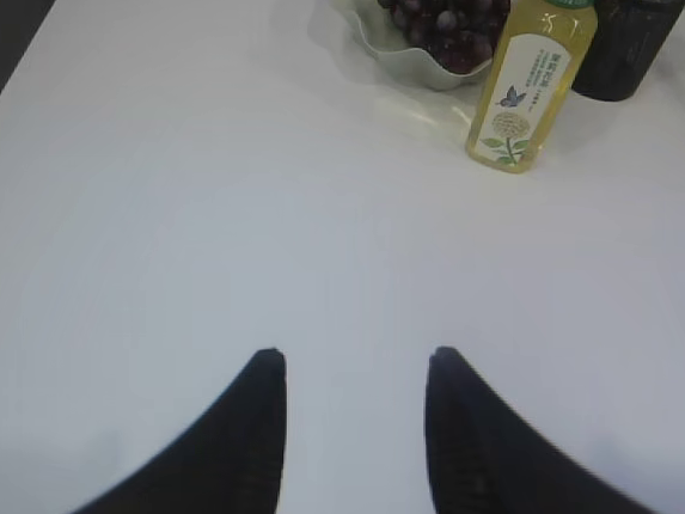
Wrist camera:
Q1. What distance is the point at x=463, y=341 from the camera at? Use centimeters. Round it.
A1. 39 cm

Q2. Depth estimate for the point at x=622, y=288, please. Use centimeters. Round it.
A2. 43 cm

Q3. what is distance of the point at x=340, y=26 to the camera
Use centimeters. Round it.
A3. 60 cm

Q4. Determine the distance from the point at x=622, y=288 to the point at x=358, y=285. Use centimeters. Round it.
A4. 19 cm

